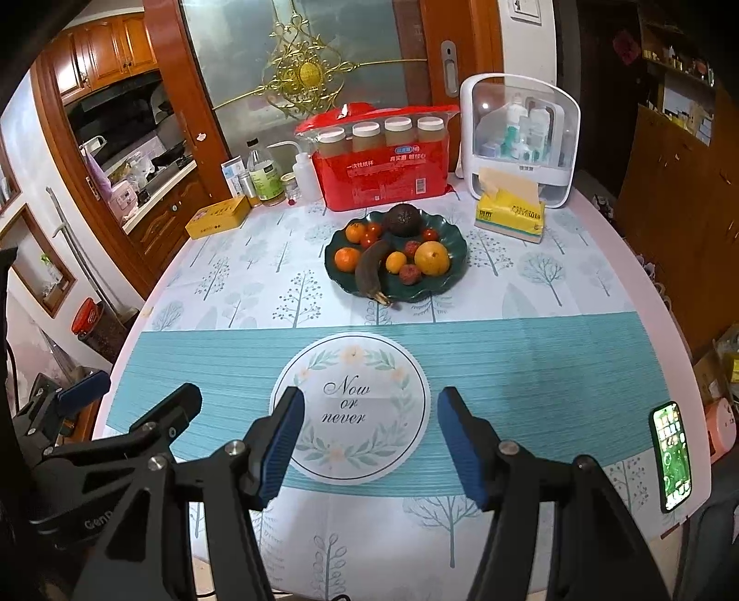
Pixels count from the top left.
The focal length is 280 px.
The translation of the dark green plate at (450, 236) that puts it where the avocado at (401, 220) is, in camera coordinates, is 86 mm to the left, 29 mm up and 6 mm forward.
Relative to the dark green plate at (450, 236), the large yellow citrus at (432, 257) is, in the camera's directions, 49 mm to the left, 54 mm down and 66 mm back.
